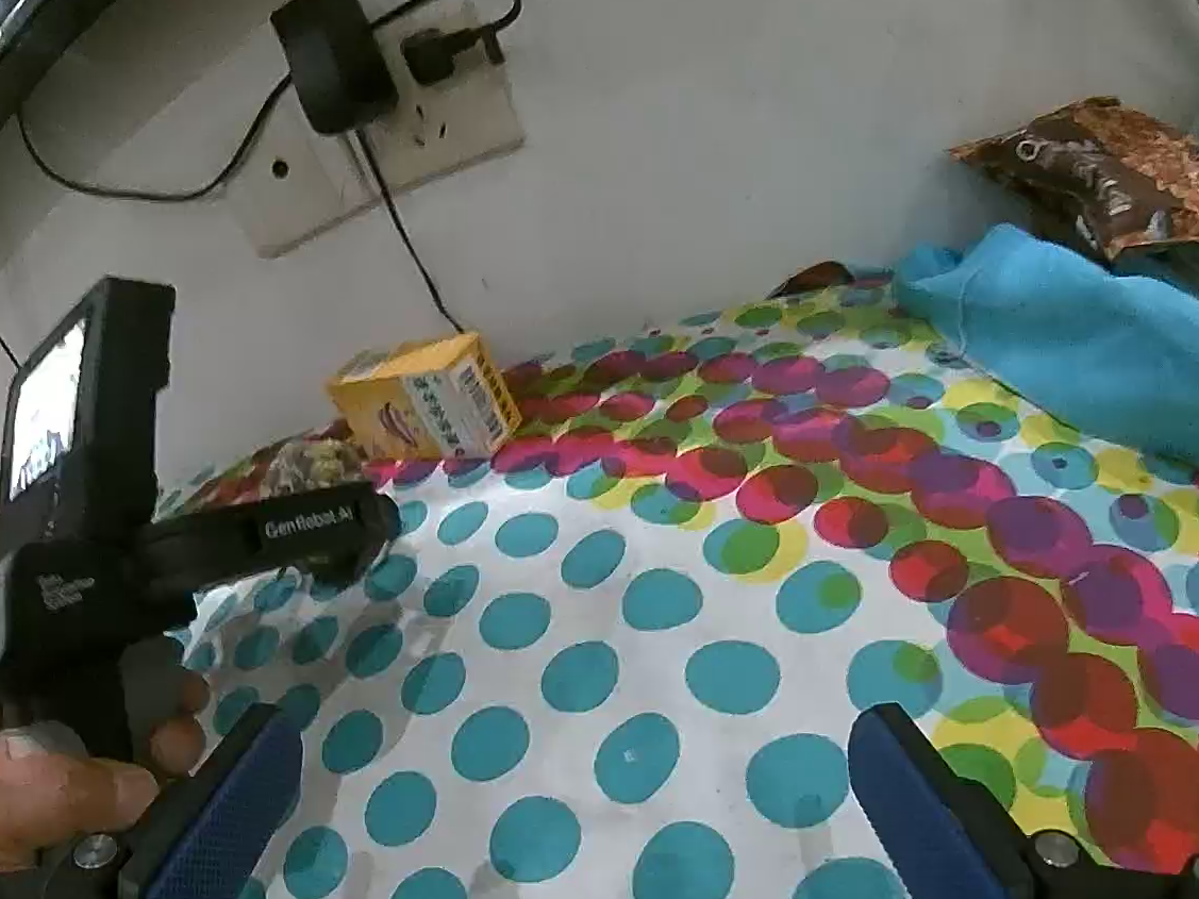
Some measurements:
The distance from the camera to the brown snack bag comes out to 18.2 cm.
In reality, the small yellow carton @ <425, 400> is 5.6 cm wide.
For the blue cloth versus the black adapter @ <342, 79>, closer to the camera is the blue cloth.
